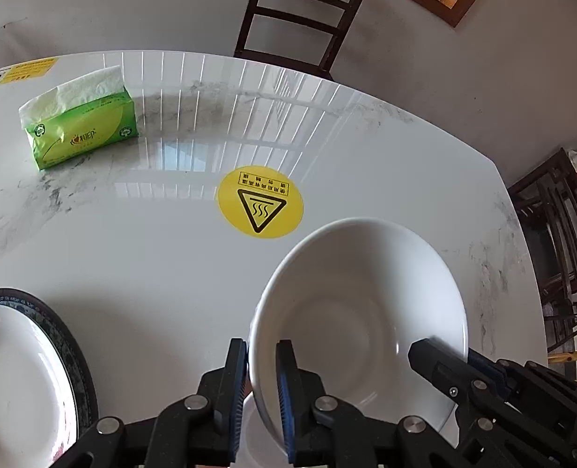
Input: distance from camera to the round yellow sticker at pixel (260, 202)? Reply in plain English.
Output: The camera is 31.9 cm from the round yellow sticker at pixel (260, 202).
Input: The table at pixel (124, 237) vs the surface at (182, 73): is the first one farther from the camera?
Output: Nope.
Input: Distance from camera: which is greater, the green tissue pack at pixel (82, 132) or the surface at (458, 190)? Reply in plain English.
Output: The surface at (458, 190) lies farther out.
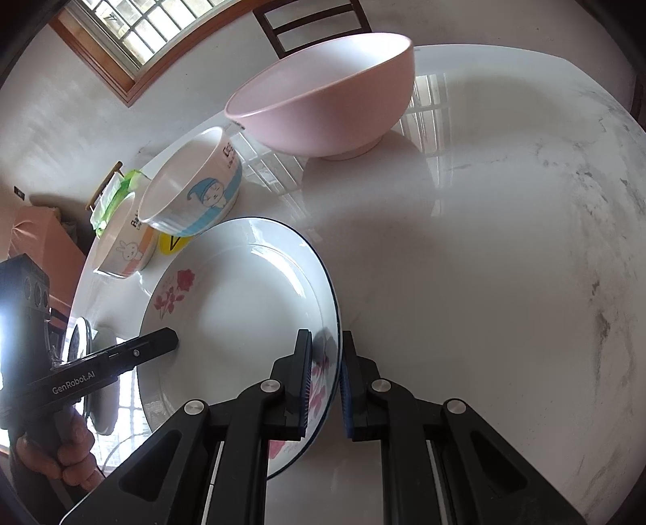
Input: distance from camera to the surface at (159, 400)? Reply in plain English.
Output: The camera is 13.9 cm from the surface at (159, 400).
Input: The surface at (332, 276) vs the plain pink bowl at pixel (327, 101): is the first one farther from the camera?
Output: Yep.
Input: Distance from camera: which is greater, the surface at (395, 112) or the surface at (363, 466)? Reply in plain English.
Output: The surface at (395, 112) lies farther out.
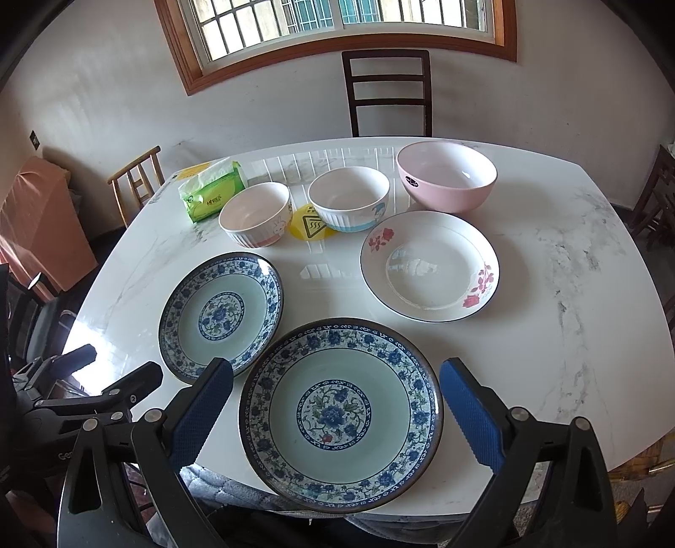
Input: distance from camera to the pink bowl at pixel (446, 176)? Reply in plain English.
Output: The camera is 36.7 cm from the pink bowl at pixel (446, 176).
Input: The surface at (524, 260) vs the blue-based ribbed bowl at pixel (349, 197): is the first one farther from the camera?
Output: Nope.
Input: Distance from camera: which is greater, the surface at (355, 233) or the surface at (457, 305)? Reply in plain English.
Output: The surface at (355, 233) lies farther out.
